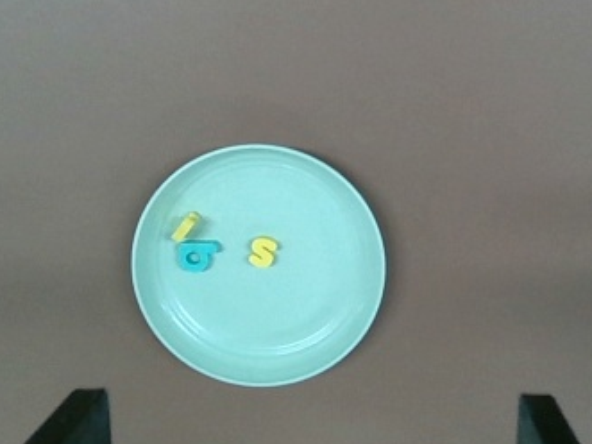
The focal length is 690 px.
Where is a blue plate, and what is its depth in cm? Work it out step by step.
Position in the image: (251, 324)
Edges: (133, 265), (385, 265)
Apparent size = 385 - 133 = 252 px
True size ~ 19.8 cm
Distance from the camera = focal length * true size / apparent size = 690 * 19.8 / 252 = 54.2 cm
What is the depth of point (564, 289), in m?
0.571
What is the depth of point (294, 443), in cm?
59.7
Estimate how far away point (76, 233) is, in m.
0.564
